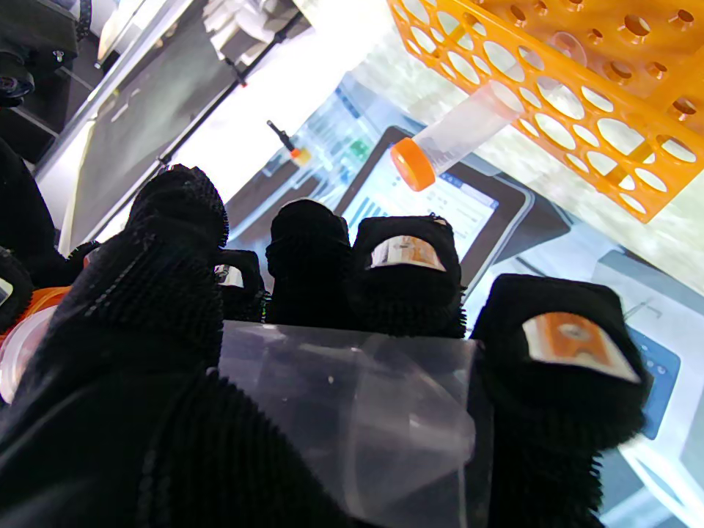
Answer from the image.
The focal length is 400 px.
Input: What is the distance between the camera and the orange rack @ x=581, y=95? [cm]
Output: 19.7 cm
Input: The spot at x=399, y=145 or the spot at x=403, y=187, farther from camera?
Output: The spot at x=403, y=187
Input: Where along the depth axis is the spot at x=570, y=161, counting from the camera? [cm]
Output: 26.4 cm
